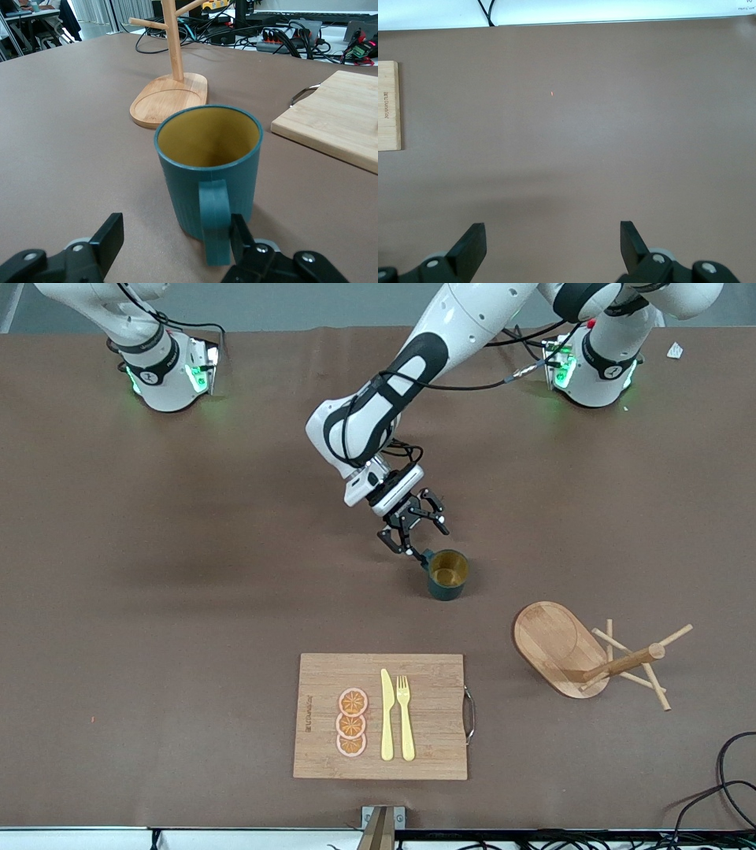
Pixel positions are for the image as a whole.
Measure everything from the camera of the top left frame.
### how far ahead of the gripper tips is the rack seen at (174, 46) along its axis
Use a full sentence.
The approach depth from the fingertips to the rack seen at (174, 46) is about 310 millimeters.

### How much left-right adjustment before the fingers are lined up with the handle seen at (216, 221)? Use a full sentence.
The left/right displacement of the handle seen at (216, 221) relative to the tool tip is 25 millimeters right.

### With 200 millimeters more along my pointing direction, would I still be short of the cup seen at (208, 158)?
no

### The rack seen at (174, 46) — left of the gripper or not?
yes

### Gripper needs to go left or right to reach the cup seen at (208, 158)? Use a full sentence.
With respect to the fingers, the cup seen at (208, 158) is located on the right.

